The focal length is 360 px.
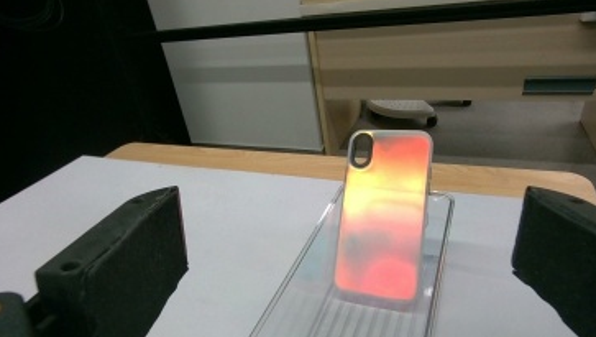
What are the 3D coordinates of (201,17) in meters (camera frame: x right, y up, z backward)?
(-0.400, 0.629, -1.516)

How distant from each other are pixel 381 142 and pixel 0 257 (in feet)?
1.55

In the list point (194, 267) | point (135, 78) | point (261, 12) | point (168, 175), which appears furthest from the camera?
point (135, 78)

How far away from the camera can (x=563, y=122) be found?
1702mm

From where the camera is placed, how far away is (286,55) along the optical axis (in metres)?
1.50

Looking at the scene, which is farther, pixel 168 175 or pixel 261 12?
pixel 261 12

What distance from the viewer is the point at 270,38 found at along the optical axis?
1.49m

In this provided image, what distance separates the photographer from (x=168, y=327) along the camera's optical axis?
313mm

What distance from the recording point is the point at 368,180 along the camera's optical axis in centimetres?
31.2

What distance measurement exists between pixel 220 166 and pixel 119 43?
3.665 ft

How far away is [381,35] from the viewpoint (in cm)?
132.8

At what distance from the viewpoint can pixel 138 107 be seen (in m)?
1.56

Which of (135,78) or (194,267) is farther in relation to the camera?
(135,78)

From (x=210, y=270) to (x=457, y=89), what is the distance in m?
1.25

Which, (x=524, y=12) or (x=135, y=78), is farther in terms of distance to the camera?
(x=135, y=78)

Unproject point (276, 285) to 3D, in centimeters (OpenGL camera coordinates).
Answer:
(-2.0, -11.0, -33.4)

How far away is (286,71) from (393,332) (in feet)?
4.54

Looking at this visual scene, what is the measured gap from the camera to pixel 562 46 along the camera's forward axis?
1.11 meters

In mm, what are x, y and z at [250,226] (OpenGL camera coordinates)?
(-55, -67, -419)

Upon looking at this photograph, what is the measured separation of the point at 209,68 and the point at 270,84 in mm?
314

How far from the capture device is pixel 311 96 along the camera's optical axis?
1563 mm

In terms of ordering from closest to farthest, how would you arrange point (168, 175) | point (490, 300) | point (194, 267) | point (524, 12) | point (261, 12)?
point (490, 300), point (194, 267), point (168, 175), point (524, 12), point (261, 12)

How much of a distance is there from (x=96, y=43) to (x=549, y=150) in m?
1.95
